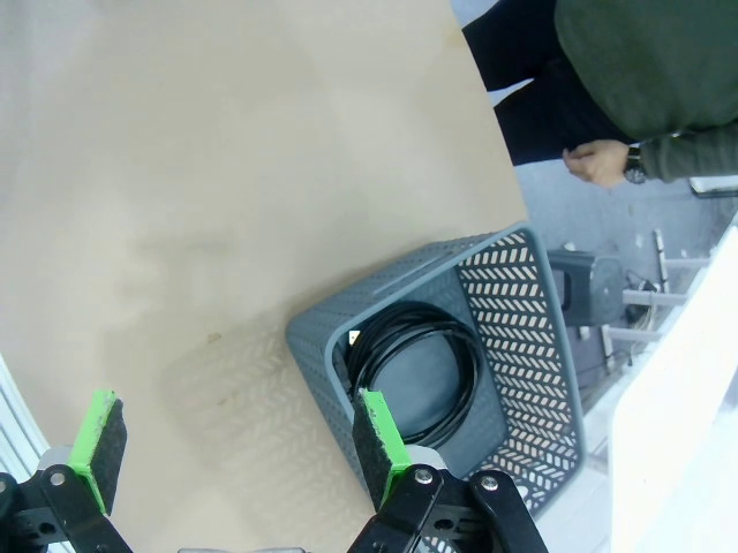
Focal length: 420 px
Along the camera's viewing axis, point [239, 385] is 14.4 inches out.
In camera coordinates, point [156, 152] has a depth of 14.3 inches.
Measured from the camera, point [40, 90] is 11.6 inches away.
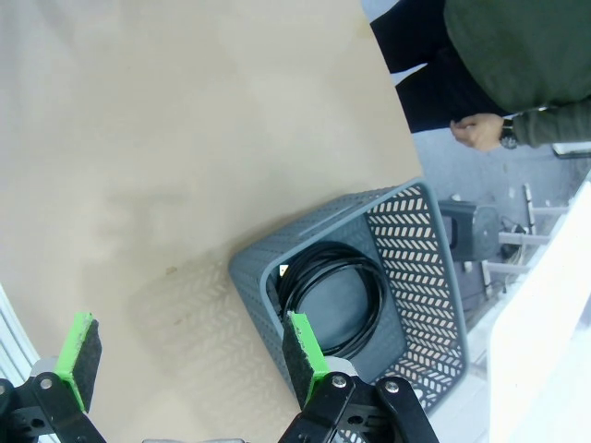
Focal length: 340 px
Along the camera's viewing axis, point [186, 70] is 14.5 inches out.
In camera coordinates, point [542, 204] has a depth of 68.2 inches.
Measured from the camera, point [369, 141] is 14.6 inches away.
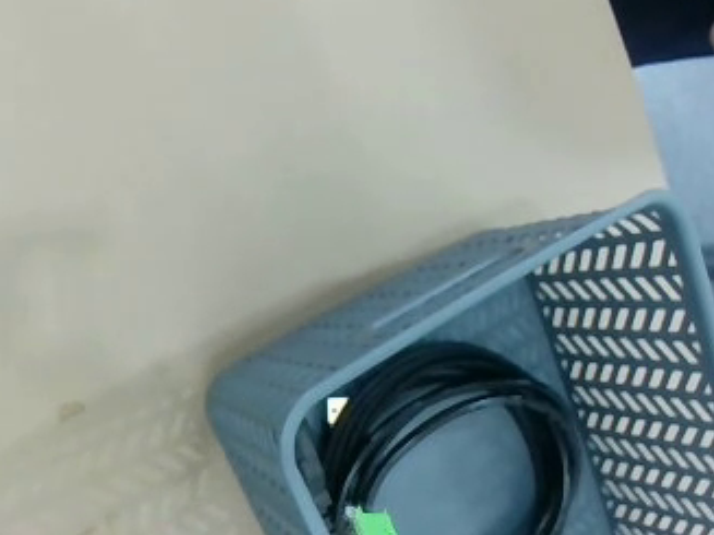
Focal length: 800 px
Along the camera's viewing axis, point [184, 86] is 14.7 inches out.
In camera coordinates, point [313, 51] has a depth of 14.8 inches.
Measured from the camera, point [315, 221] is 14.6 inches away.
